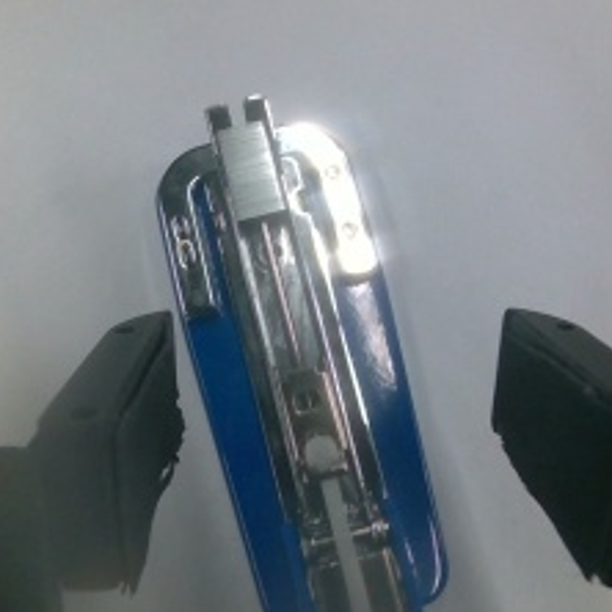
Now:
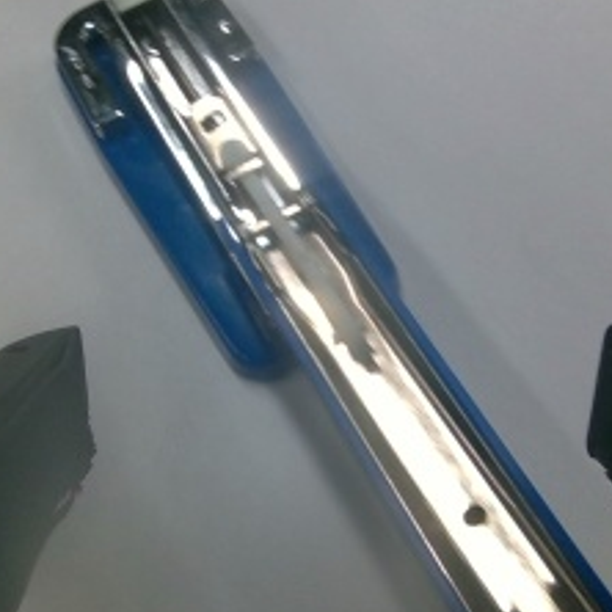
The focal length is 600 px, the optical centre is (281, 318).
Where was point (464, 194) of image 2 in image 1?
hidden
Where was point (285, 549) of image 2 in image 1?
out of view
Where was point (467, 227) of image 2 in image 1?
[539, 538]
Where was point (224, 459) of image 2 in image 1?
out of view
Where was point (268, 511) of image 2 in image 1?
out of view
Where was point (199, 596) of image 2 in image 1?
out of view
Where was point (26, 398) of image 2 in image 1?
on the gripper
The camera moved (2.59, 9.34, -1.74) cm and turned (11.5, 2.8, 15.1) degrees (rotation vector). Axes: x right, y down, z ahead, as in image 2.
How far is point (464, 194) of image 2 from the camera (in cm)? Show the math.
In image 1: hidden, so can't triangulate
Depth ≈ 16.7 cm
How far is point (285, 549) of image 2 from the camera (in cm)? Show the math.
In image 1: out of view, so can't triangulate
Depth ≈ 13.7 cm
